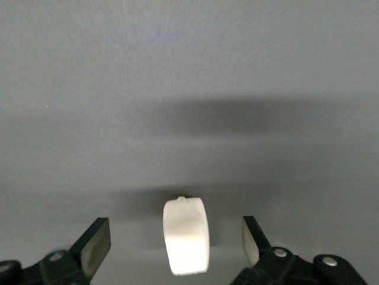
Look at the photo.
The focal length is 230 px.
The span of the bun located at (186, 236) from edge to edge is 3.7 cm.
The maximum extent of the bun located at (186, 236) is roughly 6.3 cm.
